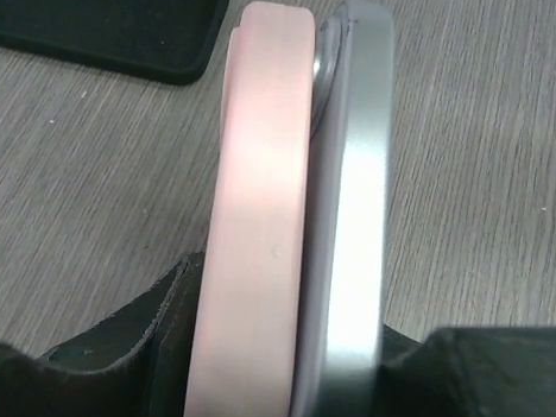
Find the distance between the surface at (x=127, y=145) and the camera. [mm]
Approximately 228 mm
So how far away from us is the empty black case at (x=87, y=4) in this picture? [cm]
Approximately 25.5 cm
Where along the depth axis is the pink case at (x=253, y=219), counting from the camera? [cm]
Approximately 7.1 cm
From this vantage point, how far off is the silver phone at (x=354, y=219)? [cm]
Approximately 7.3 cm
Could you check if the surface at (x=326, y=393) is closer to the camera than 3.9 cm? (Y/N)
N
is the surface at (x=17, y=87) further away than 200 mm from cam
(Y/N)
Y
